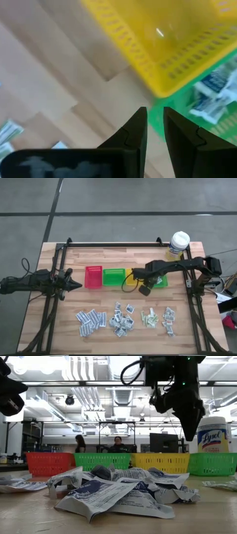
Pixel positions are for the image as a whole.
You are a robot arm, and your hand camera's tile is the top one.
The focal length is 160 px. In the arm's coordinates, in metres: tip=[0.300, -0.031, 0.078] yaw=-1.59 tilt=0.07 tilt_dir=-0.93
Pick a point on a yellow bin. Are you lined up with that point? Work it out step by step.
Yellow bin: at (149, 74)
Spot straight below the gripper: (153, 99)
Gap right in the picture ≈ -0.002 m
Gap up in the picture ≈ 0.019 m
Picture right, in the arm's axes = (cos(yaw), sin(yaw)) = (cos(-1.59), sin(-1.59)) = (-0.019, -1.000)
Picture up, in the arm's axes = (-sin(yaw), cos(yaw)) = (1.000, -0.019)
Move = gap right × picture right + gap up × picture up = -0.002 × (-0.019, -1.000) + 0.019 × (1.000, -0.019) = (0.019, 0.002) m
Goal = tip + move = (0.300, -0.031) + (0.019, 0.002) = (0.319, -0.029) m
Distance to move = √(0.019² + 0.002²) = 0.019 m
Lined up (within 0.02 m)? 0.019 < 0.02, so yes
